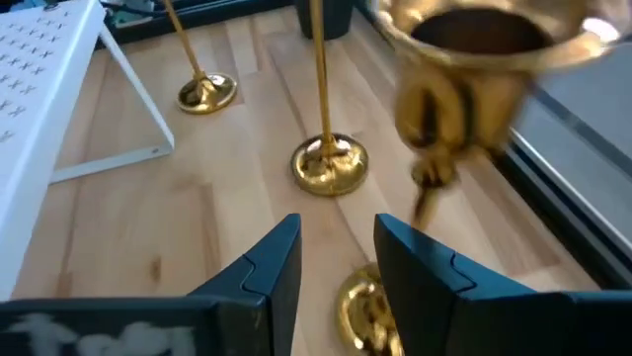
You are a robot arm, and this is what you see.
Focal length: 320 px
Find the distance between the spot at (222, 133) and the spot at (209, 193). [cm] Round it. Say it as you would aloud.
Seven centimetres.
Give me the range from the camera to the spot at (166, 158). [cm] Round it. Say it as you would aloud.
Thirty-one centimetres.
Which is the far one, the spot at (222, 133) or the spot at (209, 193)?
The spot at (222, 133).
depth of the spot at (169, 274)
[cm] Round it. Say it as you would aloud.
Twenty-three centimetres.
